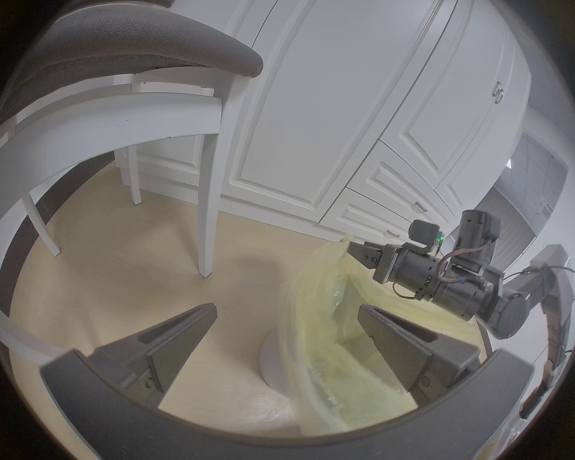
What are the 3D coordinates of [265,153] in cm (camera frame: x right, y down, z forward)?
(-6.1, -21.5, 40.2)

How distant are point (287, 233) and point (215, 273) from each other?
1.054 ft

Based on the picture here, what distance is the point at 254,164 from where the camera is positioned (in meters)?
0.425

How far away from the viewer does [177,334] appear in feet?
0.167

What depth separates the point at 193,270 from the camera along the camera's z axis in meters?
0.363

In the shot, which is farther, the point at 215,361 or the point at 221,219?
the point at 221,219

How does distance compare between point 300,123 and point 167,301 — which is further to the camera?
point 300,123

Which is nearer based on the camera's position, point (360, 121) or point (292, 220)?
point (360, 121)

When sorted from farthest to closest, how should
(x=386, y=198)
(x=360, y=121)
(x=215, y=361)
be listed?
(x=386, y=198), (x=360, y=121), (x=215, y=361)

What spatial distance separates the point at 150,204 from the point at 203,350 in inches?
19.15

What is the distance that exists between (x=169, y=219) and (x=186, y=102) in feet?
1.505

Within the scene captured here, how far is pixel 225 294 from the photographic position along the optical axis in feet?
1.187

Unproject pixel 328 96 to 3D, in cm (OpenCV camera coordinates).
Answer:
(10.0, -32.7, 29.8)

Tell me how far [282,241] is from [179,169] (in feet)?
1.409

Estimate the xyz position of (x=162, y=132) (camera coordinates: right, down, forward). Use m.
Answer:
(-0.100, -0.079, 0.090)

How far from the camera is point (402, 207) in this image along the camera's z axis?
1.820 feet

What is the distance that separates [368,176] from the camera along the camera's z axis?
1.510ft

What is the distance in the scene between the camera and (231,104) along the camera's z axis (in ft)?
0.431

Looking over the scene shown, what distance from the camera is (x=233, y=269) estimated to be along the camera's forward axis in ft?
1.374

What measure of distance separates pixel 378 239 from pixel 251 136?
0.702 meters

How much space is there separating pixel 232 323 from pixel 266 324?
8.6 centimetres

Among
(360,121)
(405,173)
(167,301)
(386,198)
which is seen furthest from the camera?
(386,198)

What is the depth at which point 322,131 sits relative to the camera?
1.198ft
